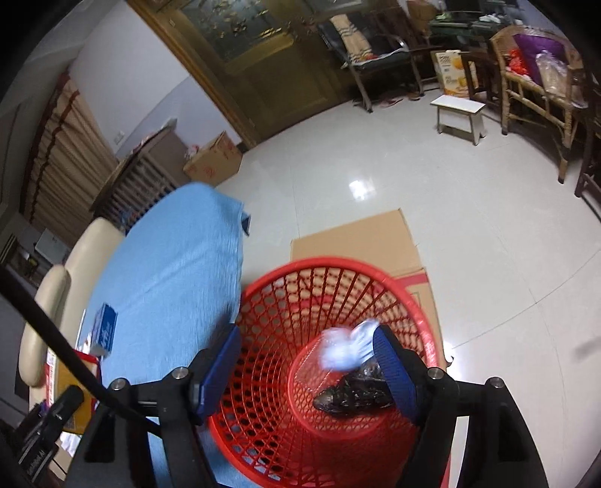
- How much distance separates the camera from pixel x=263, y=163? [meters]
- 1.94 m
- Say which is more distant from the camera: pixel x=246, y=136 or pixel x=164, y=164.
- pixel x=246, y=136
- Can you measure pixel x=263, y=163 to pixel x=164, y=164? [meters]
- 0.96 m
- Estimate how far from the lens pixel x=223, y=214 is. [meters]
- 0.34 m
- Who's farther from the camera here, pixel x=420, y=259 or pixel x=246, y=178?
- pixel x=246, y=178
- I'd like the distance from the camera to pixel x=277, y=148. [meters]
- 2.00 m
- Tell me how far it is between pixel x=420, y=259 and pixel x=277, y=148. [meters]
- 2.04 m
